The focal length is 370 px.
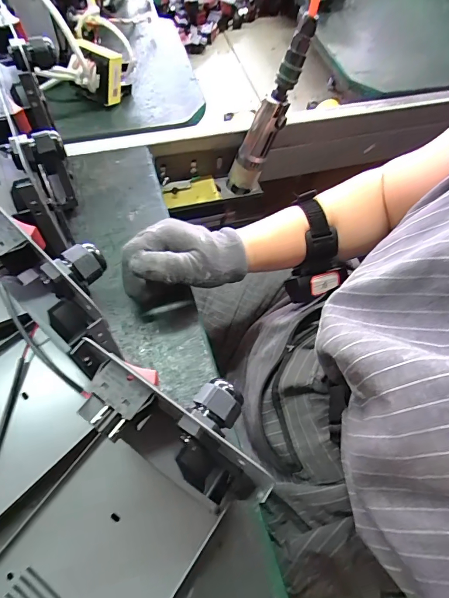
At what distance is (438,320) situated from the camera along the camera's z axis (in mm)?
235

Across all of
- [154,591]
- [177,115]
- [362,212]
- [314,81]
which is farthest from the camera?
[314,81]

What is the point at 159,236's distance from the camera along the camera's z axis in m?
0.338

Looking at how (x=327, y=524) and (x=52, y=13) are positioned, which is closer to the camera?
(x=327, y=524)

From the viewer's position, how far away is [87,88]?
495 millimetres

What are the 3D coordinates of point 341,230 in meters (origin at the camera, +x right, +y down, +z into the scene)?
(0.125, -0.073, 0.401)

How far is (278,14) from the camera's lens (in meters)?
0.832

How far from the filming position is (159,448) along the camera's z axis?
0.198 m

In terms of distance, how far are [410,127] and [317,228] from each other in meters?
0.377

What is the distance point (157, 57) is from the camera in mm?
588

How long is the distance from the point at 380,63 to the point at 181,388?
2.115ft

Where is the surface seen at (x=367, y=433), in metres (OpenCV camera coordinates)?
(0.087, 0.082, 0.229)

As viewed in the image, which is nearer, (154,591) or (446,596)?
(446,596)

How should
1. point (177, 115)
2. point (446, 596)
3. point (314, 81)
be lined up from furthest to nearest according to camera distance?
point (314, 81) → point (177, 115) → point (446, 596)

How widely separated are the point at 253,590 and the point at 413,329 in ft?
0.732

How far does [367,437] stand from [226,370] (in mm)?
290

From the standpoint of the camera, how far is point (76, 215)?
43.0cm

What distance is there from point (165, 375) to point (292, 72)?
1.283 ft

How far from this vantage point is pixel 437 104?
603 mm

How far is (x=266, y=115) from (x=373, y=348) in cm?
37.5

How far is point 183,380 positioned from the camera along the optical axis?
347mm

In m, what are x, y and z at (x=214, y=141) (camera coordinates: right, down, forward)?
(-0.014, -0.222, 0.528)

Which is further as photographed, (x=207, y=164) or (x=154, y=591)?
(x=207, y=164)
